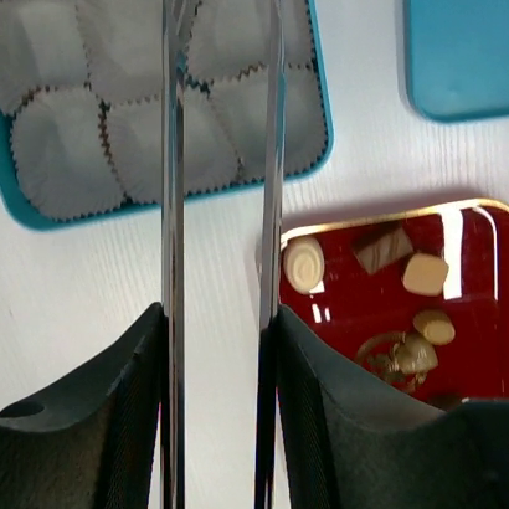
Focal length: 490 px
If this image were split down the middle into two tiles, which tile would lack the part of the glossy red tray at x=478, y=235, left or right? left
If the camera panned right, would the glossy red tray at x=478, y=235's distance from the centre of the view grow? no
